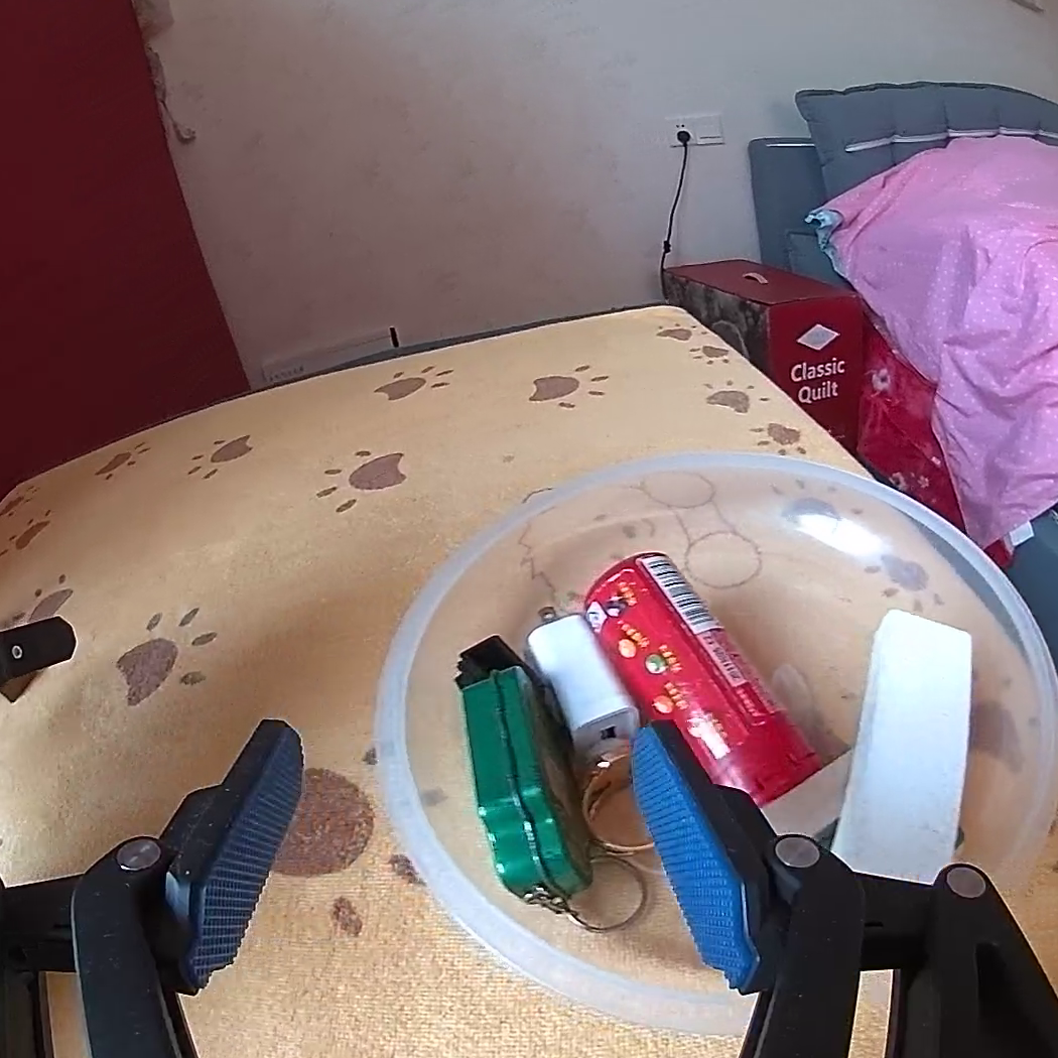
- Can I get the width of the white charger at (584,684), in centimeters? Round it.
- That'd be about 2 centimeters.
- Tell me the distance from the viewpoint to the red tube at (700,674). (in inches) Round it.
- Somewhere near 6 inches.
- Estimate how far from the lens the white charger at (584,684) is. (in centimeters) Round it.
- I'd estimate 18 centimeters.
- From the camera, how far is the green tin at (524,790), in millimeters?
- 146 millimeters.
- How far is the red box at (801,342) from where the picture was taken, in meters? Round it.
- Depth: 1.13 meters.
